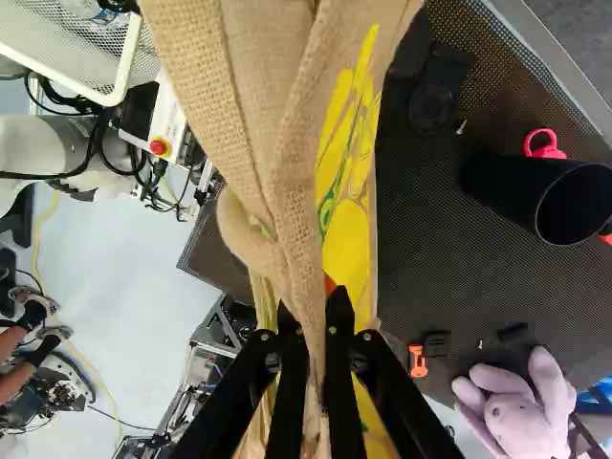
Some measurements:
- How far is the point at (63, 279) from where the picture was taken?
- Roughly 130.7 centimetres.
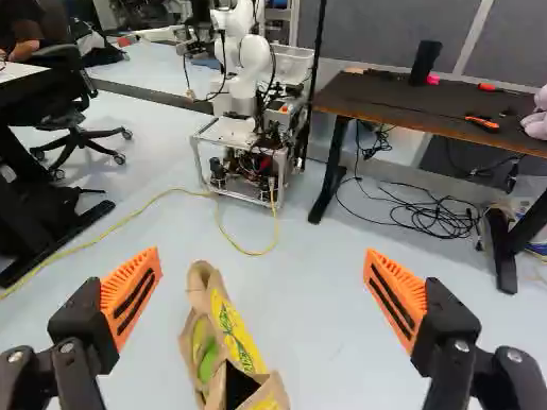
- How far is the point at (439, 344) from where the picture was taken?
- Roughly 11.4 centimetres.
